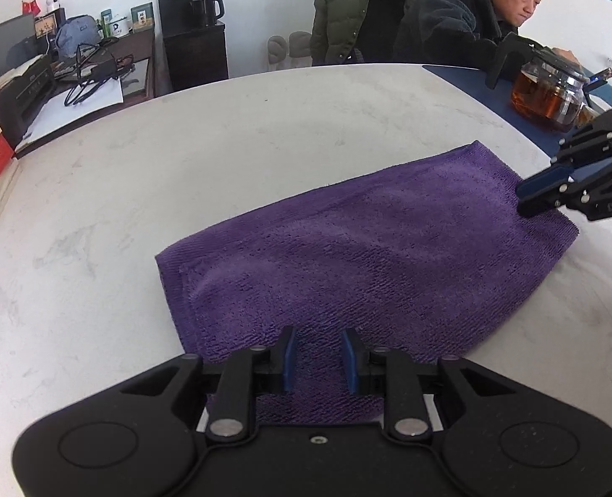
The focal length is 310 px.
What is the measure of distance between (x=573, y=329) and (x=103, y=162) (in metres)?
0.497

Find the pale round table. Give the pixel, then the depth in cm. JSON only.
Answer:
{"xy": [165, 175], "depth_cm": 28.1}

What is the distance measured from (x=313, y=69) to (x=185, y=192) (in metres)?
0.341

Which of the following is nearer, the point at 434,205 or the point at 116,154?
the point at 434,205

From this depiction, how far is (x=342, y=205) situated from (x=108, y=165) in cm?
26.9

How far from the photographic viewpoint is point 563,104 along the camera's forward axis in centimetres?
35.1

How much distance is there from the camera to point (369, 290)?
189 mm

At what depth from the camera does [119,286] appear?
0.662 feet

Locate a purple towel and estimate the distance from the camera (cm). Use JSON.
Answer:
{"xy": [354, 251], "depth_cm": 21.0}

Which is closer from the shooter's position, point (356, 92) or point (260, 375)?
point (260, 375)

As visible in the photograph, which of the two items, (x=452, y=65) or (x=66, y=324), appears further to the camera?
(x=452, y=65)

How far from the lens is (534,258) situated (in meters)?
0.214

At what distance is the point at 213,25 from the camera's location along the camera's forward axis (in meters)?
1.247

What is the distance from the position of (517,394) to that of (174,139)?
1.224 feet

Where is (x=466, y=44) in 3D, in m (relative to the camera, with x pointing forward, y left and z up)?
(0.594, -0.397, 0.524)

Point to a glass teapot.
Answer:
(552, 94)

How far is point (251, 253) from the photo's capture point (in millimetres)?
207

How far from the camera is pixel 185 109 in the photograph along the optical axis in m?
0.374

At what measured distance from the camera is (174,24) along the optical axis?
1.254m

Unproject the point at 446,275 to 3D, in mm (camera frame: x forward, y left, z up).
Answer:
(201, -97, -18)

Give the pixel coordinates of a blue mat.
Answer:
[501, 91]
